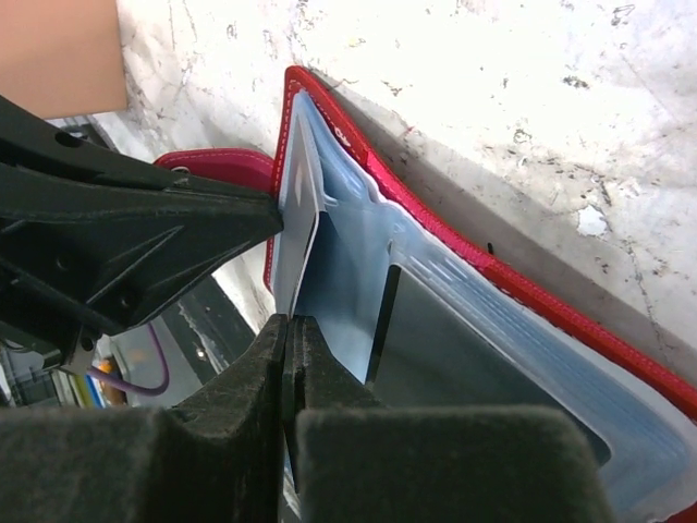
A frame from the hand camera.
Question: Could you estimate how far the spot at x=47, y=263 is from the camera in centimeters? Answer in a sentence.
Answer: The estimated depth of the spot at x=47, y=263 from the camera is 15.8 centimetres.

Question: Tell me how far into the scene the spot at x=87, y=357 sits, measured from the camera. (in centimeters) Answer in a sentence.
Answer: The range from the camera to the spot at x=87, y=357 is 17.9 centimetres.

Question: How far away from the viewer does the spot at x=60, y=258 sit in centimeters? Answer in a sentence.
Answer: From the look of it, the spot at x=60, y=258 is 16.2 centimetres from the camera.

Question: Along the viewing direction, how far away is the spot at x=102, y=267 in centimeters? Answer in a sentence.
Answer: The distance between the lens and the spot at x=102, y=267 is 17.1 centimetres.

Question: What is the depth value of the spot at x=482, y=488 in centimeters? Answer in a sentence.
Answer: The estimated depth of the spot at x=482, y=488 from the camera is 3.1 centimetres.

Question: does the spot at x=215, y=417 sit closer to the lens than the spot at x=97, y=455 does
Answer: No.

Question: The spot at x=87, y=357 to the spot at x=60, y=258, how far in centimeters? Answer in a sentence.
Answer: The direct distance between the spot at x=87, y=357 and the spot at x=60, y=258 works out to 4.3 centimetres.

